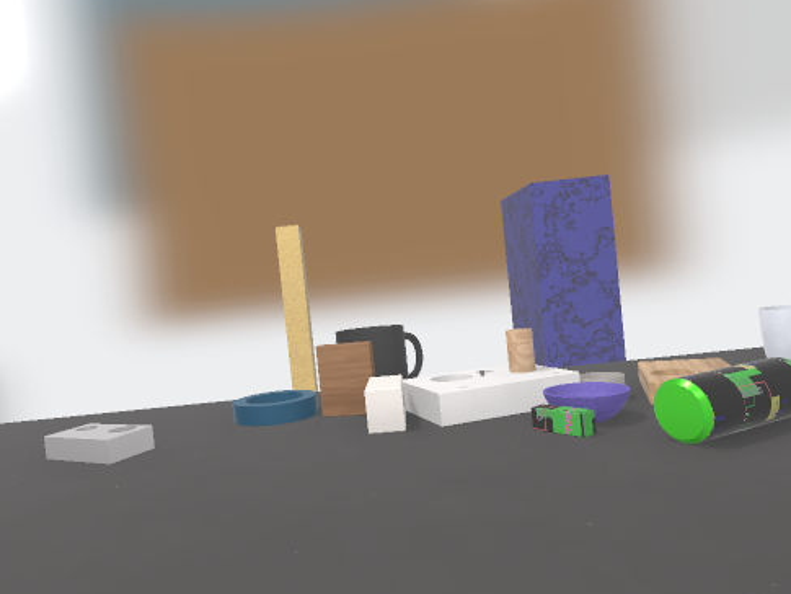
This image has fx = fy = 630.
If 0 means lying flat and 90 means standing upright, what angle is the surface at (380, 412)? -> 90°.
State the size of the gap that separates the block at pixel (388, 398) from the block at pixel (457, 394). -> 0.6 cm.
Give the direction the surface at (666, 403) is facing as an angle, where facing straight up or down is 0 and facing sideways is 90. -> 90°.
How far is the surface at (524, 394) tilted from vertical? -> 0°.
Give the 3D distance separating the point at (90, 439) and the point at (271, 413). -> 20.3 cm.
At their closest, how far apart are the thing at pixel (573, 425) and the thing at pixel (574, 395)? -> 0.7 cm.
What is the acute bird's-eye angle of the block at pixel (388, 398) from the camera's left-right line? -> 89°.
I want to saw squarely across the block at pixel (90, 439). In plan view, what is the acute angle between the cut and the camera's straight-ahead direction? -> 25°.
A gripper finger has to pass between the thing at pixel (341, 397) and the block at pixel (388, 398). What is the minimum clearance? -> 0.7 cm.
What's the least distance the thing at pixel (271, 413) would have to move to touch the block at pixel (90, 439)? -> 11.3 cm.
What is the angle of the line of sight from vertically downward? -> 89°.
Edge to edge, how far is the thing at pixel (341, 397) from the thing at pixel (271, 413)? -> 1.4 cm.
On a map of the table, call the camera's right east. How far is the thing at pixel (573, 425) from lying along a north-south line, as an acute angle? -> 39°.
